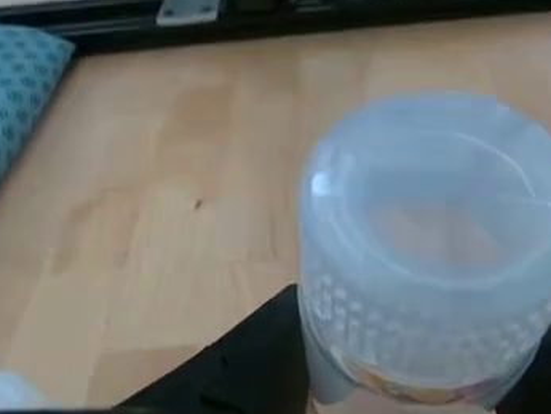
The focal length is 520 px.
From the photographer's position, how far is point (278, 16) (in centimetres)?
43.2

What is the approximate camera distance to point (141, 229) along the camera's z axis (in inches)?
12.29

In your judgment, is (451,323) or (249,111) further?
(249,111)

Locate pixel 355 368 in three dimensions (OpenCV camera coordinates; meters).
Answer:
(0.011, 0.022, 0.070)

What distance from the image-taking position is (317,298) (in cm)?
7.0

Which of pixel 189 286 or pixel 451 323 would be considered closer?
pixel 451 323

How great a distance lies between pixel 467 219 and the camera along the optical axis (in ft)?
0.21

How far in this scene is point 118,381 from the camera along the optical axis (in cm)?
24.8

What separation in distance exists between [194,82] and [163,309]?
0.675 ft

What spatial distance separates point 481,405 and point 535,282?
0.082 ft

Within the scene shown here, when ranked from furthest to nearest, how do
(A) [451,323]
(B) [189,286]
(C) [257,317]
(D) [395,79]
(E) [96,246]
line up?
(D) [395,79]
(E) [96,246]
(B) [189,286]
(C) [257,317]
(A) [451,323]

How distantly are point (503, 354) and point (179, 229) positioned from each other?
0.26m

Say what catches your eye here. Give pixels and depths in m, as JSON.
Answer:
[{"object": "white round bottle", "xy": [444, 242], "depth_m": 0.063}]

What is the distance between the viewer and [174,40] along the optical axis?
453 millimetres

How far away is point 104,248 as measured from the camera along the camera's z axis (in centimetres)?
30.7

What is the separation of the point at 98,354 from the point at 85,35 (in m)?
0.30

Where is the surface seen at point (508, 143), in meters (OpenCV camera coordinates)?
(0.032, -0.009, 0.067)

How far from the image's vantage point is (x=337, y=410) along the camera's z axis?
8.5 centimetres
